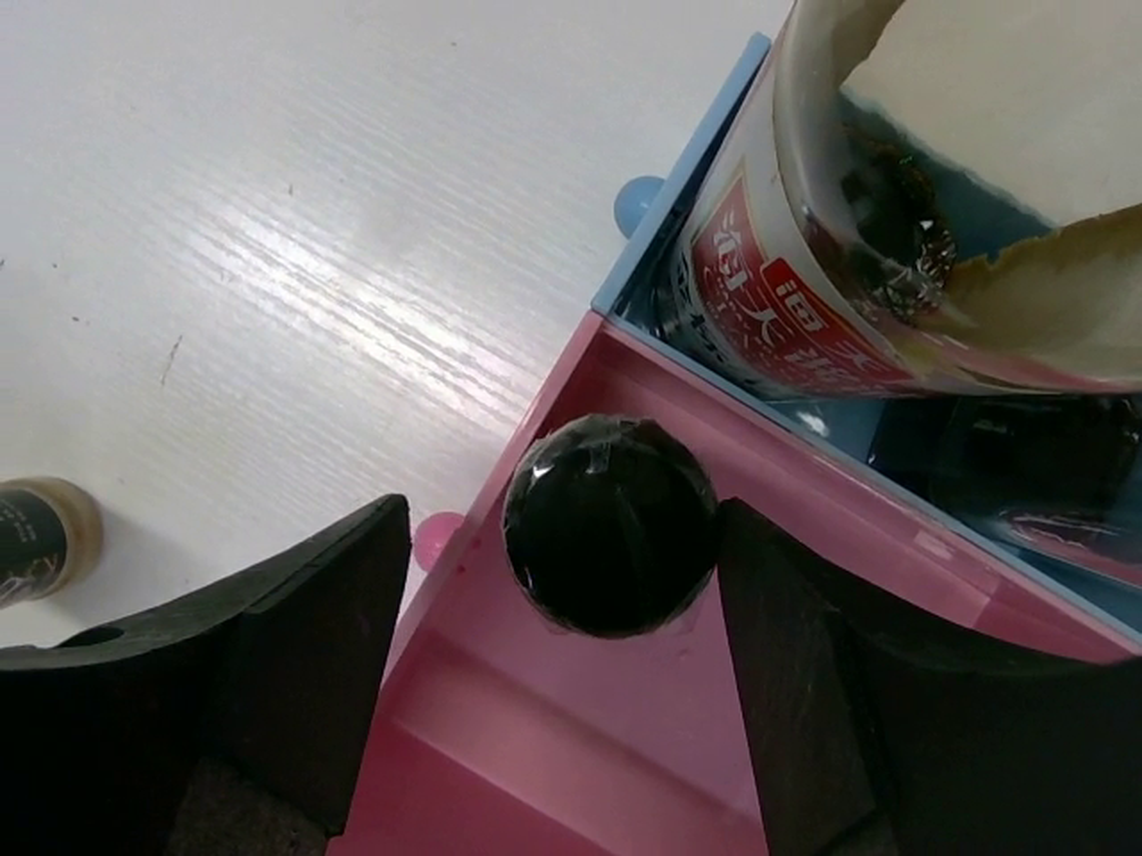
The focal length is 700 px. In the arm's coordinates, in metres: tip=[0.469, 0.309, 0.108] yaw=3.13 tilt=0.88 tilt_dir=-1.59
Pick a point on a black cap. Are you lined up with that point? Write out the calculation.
Black cap: at (612, 525)
Going straight down, the gripper lands at: (559, 512)
Error right in the picture ≈ 0.010 m
Error up in the picture ≈ 0.001 m
Picture right, in the arm's axes = (cos(yaw), sin(yaw)) = (cos(3.13), sin(3.13)) = (-1.000, 0.012)
Picture up, in the arm's axes = (-sin(yaw), cos(yaw)) = (-0.012, -1.000)
Move = error right · picture right + error up · picture up = 0.010 · (-1.000, 0.012) + 0.001 · (-0.012, -1.000) = (-0.010, -0.001) m
Goal = tip + move = (0.469, 0.309) + (-0.010, -0.001) = (0.459, 0.308) m
Length of the move = √((-0.010)² + (-0.001)²) = 0.010 m
Lined up (within 0.02 m)? 0.010 < 0.02, so yes
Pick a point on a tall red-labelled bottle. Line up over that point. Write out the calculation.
Tall red-labelled bottle: at (839, 305)
Going straight down, the gripper lands at: (559, 512)
Error right in the picture ≈ 0.036 m
Error up in the picture ≈ 0.032 m
Picture right, in the arm's axes = (cos(yaw), sin(yaw)) = (cos(3.13), sin(3.13)) = (-1.000, 0.012)
Picture up, in the arm's axes = (-sin(yaw), cos(yaw)) = (-0.012, -1.000)
Move = error right · picture right + error up · picture up = 0.036 · (-1.000, 0.012) + 0.032 · (-0.012, -1.000) = (-0.036, -0.032) m
Goal = tip + move = (0.469, 0.309) + (-0.036, -0.032) = (0.433, 0.277) m
Length of the move = √((-0.036)² + (-0.032)²) = 0.048 m
Lined up already (within 0.02 m)? 0.048 ≥ 0.02, so no
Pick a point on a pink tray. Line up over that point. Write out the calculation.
Pink tray: at (536, 749)
Going straight down, the gripper lands at: (559, 512)
Error right in the picture ≈ -0.011 m
Error up in the picture ≈ -0.091 m
Picture right, in the arm's axes = (cos(yaw), sin(yaw)) = (cos(3.13), sin(3.13)) = (-1.000, 0.012)
Picture up, in the arm's axes = (-sin(yaw), cos(yaw)) = (-0.012, -1.000)
Move = error right · picture right + error up · picture up = -0.011 · (-1.000, 0.012) + (-0.091) · (-0.012, -1.000) = (0.012, 0.091) m
Goal = tip + move = (0.469, 0.309) + (0.012, 0.091) = (0.481, 0.400) m
Length of the move = √(0.012² + 0.091²) = 0.092 m
Lined up already (within 0.02 m)? 0.092 ≥ 0.02, so no
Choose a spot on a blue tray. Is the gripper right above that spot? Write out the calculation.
Blue tray: at (628, 250)
Going straight down, the gripper lands at: (559, 512)
Error right in the picture ≈ 0.015 m
Error up in the picture ≈ 0.058 m
Picture right, in the arm's axes = (cos(yaw), sin(yaw)) = (cos(3.13), sin(3.13)) = (-1.000, 0.012)
Picture up, in the arm's axes = (-sin(yaw), cos(yaw)) = (-0.012, -1.000)
Move = error right · picture right + error up · picture up = 0.015 · (-1.000, 0.012) + 0.058 · (-0.012, -1.000) = (-0.016, -0.058) m
Goal = tip + move = (0.469, 0.309) + (-0.016, -0.058) = (0.453, 0.251) m
Length of the move = √((-0.016)² + (-0.058)²) = 0.060 m
Lined up (within 0.02 m)? 0.060 ≥ 0.02, so no
